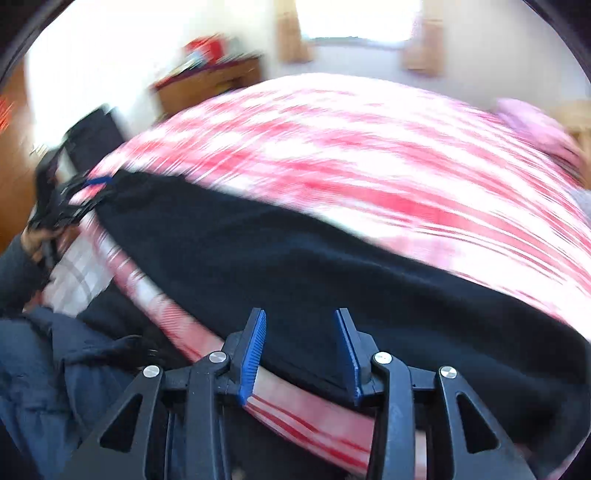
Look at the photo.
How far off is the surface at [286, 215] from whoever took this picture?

8.5 inches

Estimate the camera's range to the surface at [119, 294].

8.7 inches

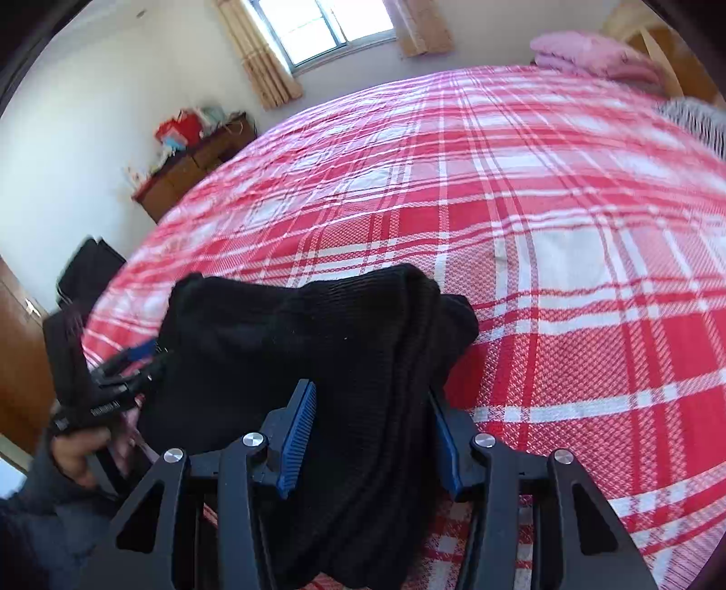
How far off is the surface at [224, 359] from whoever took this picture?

5.7 inches

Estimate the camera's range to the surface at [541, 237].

5.7 inches

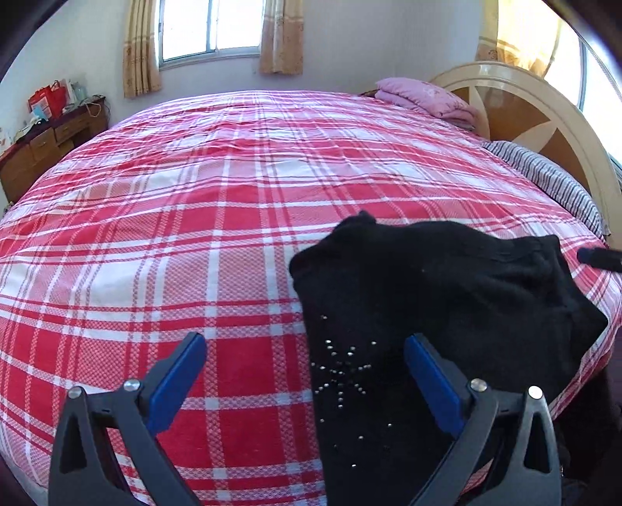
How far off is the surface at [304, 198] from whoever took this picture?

8.7 inches

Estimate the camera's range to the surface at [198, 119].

18.1 inches

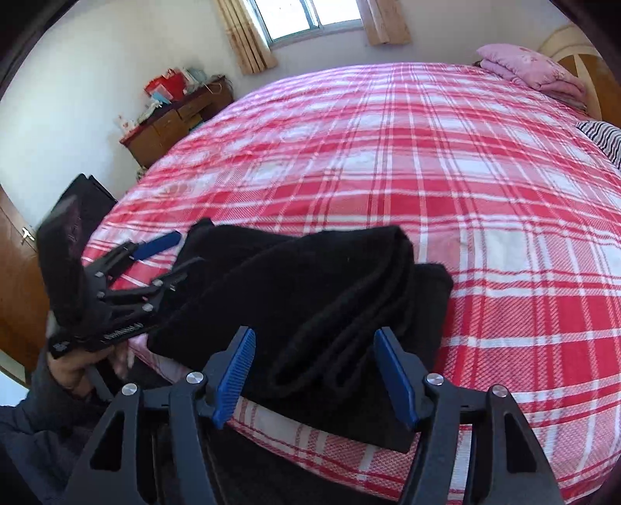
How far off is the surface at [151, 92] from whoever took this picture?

61.3 inches

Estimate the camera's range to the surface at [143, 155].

66.5 inches

